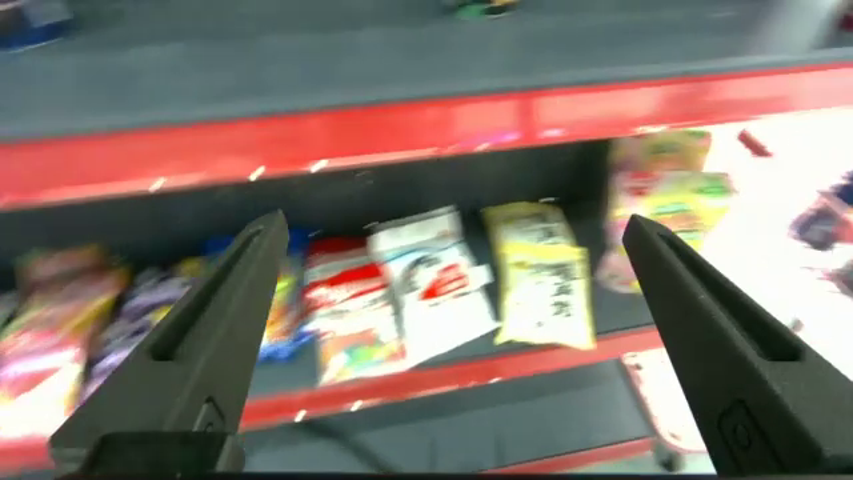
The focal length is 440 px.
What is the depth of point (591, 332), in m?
0.660
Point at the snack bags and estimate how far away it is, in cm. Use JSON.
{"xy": [533, 287], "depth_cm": 68.2}
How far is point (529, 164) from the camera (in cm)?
76.9
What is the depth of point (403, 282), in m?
0.661
